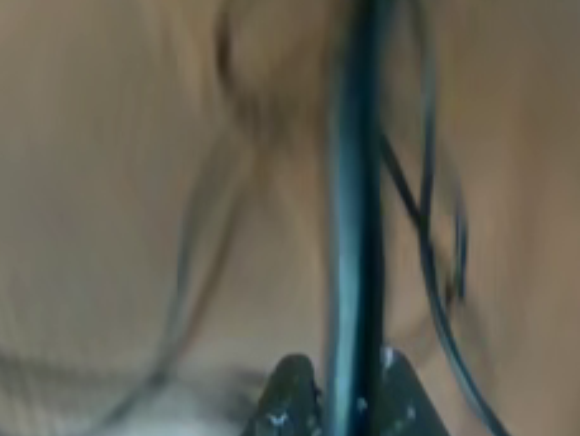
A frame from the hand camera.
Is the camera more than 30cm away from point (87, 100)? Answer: yes
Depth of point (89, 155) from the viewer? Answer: About 50.7cm.
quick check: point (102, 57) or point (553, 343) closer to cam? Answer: Point (553, 343) is closer to the camera.
